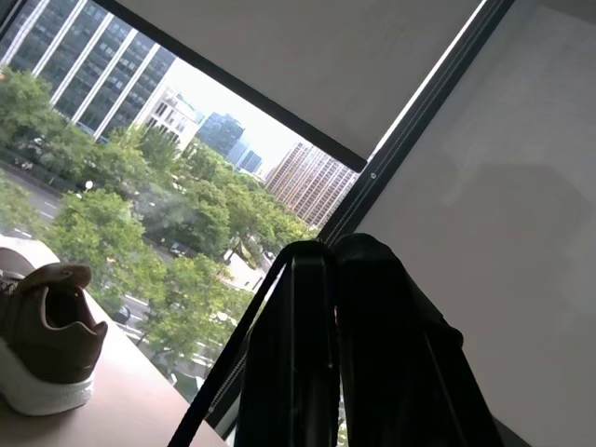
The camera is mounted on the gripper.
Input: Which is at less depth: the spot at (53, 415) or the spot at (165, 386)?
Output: the spot at (53, 415)
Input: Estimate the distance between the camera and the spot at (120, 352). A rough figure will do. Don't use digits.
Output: fifty-three centimetres
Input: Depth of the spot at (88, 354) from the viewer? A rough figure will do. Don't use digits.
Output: thirty-seven centimetres
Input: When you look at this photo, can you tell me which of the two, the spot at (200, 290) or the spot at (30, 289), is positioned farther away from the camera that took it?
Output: the spot at (200, 290)
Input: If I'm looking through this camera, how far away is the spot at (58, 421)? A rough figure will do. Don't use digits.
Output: thirty-seven centimetres
